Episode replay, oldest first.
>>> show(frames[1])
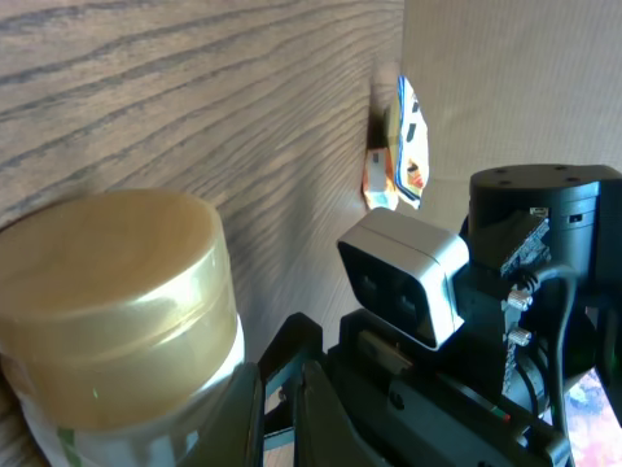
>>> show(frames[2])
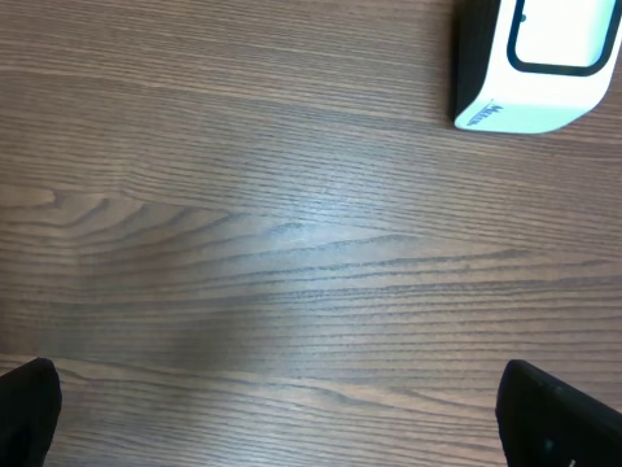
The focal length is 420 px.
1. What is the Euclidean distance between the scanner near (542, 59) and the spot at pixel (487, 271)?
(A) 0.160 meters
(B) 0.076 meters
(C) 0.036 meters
A
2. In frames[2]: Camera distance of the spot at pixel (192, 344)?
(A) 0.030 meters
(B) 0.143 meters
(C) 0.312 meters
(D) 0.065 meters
C
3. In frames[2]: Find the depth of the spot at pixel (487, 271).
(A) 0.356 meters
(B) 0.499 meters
A
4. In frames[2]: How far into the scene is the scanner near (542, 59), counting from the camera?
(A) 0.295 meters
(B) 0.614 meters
A
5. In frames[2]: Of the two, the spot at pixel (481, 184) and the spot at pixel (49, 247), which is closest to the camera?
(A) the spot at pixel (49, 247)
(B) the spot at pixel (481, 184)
A
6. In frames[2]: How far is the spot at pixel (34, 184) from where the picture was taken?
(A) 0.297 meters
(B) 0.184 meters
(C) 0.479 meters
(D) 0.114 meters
A
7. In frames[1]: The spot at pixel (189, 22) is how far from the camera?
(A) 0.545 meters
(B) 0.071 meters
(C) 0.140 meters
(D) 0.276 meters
C
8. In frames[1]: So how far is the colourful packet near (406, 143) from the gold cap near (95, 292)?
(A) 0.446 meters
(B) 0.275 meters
A
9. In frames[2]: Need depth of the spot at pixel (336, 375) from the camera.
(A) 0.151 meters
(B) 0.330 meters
B
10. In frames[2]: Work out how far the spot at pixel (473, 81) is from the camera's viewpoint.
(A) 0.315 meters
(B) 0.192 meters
A
